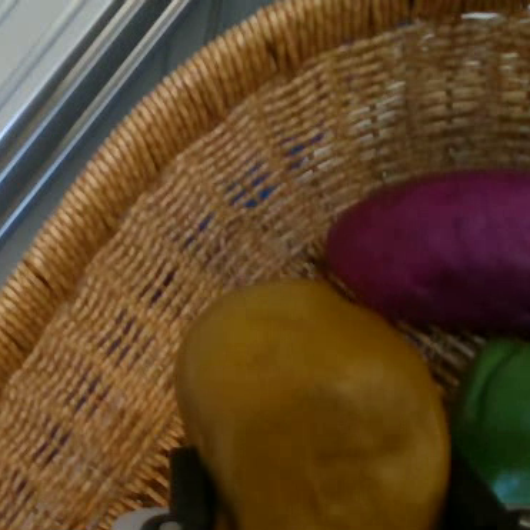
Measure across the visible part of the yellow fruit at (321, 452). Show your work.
Real span ≈ 4.7 cm
Edge pixels: (199, 452), (449, 452)
Span in the image = 449 − 199 = 250 px
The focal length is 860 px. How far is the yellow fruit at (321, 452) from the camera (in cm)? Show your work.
Depth = focal length × real span / span in the image = 860 × 4.7 / 250 = 16.2 cm
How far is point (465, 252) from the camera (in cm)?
24.6
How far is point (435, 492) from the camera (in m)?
0.16
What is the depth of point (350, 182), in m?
0.29
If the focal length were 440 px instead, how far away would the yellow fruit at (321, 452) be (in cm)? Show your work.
Depth = focal length × real span / span in the image = 440 × 4.7 / 250 = 8.3 cm
